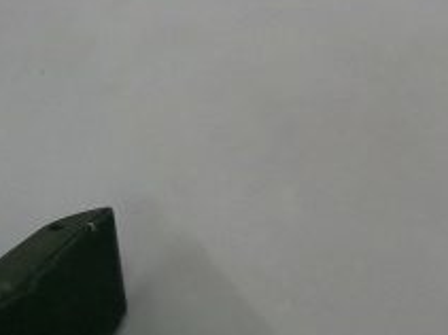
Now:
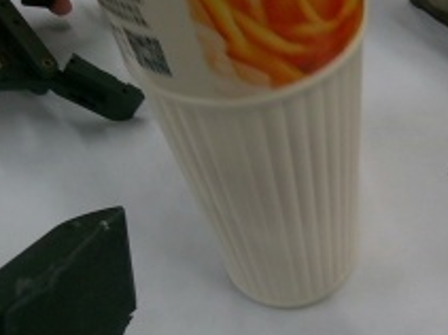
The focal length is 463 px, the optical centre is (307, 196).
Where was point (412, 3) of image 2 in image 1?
out of view
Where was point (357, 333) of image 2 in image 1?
[71, 57]
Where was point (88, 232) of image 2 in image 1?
on the gripper
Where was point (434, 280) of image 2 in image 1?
out of view
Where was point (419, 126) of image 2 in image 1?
out of view
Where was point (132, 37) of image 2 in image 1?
moved
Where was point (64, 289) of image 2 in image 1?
on the gripper
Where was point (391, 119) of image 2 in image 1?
out of view
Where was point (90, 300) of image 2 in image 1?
on the gripper
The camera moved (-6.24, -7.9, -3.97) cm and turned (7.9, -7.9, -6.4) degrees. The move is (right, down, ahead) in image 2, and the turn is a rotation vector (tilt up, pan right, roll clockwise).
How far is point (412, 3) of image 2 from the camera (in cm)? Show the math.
Match in image 1: out of view, so can't triangulate
Depth ≈ 29.3 cm
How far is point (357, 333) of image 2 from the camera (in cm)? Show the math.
Match in image 1: (71, 57)
Lens distortion: small
Without the rotation = (71, 57) rotated by (-7.9, 7.9, 6.4) degrees = (164, 110)
Parallax in y = 110 - 333 = -223 px
Pixels from centre = 110 - 196 = -86 px
Depth = (focal length * move down - pixels from centre * move ahead) / parallax = (463 * (-7.9) - (-86) * (-3.97)) / (-223) = (-3657.7 - 341.42) / (-223) = -3999.12 / (-223) = 17.9 cm
